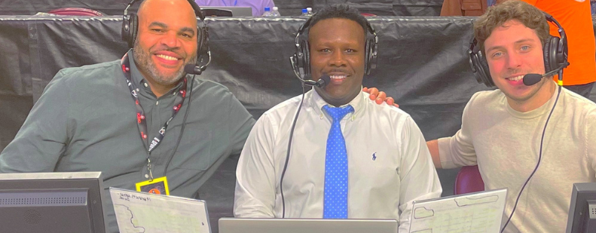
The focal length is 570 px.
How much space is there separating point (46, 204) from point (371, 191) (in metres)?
0.97

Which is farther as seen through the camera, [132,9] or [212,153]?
[132,9]

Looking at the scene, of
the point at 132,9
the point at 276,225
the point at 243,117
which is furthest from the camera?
the point at 132,9

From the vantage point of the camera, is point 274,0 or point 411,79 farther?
point 274,0

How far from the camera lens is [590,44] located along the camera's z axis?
9.05ft

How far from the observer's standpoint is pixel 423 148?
1.87 metres

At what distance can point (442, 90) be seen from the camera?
286 centimetres

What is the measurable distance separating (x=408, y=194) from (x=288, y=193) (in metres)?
0.39

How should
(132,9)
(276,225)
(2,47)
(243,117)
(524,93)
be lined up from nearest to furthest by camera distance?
(276,225), (524,93), (243,117), (2,47), (132,9)

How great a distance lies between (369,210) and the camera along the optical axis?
71.7 inches

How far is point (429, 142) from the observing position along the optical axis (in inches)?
92.5

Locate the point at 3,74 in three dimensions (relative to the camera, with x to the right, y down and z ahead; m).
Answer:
(-1.43, -0.20, 2.80)

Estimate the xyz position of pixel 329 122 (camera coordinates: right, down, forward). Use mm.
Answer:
(106, 20, 1906)

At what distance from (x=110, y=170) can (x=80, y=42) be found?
95cm

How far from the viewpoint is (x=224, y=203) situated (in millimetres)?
2781

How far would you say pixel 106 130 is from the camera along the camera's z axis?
2090 mm

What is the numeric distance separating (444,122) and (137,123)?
1542 mm

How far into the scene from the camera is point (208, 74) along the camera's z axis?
2.80 m

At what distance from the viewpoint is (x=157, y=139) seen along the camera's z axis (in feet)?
6.91

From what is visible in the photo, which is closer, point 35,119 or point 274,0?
point 35,119

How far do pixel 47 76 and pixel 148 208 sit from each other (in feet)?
5.96

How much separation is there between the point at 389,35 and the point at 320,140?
109 cm

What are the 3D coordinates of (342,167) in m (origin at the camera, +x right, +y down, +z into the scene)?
(0.14, 0.16, 1.82)
